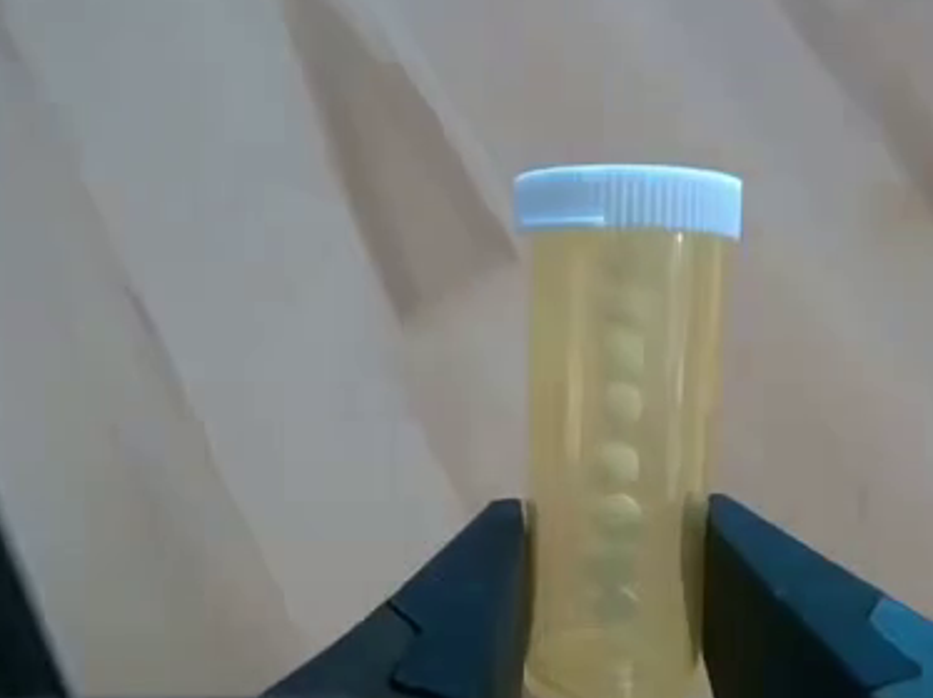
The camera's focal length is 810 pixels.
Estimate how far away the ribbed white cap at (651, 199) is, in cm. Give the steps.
True size ~ 2.7 cm
Endpoints: (514, 195), (741, 203)
Size in the image = sqrt((741 - 514)**2 + (203 - 195)**2) = 227 px
Depth = focal length * true size / size in the image = 810 * 2.7 / 227 = 9.6 cm
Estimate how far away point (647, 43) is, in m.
0.186
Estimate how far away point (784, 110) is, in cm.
17.9
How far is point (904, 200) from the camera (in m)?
0.173
